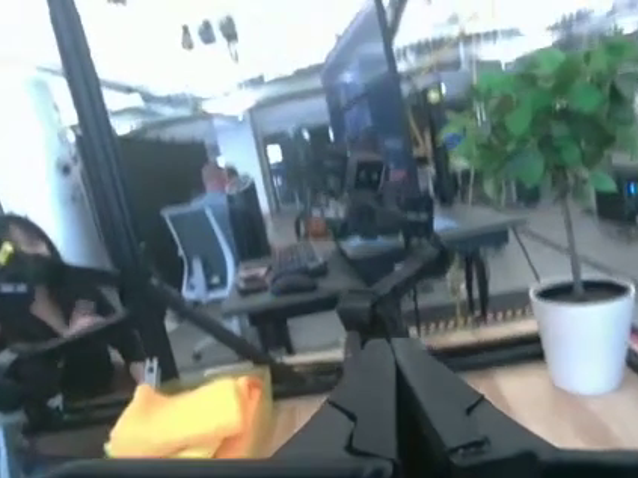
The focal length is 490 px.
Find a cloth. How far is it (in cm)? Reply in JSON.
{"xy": [195, 422], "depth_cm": 59.1}
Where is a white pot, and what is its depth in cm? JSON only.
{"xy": [584, 326], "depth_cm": 63.2}
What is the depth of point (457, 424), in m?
0.067
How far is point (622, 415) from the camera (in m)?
0.611
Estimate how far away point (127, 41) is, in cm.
422.6
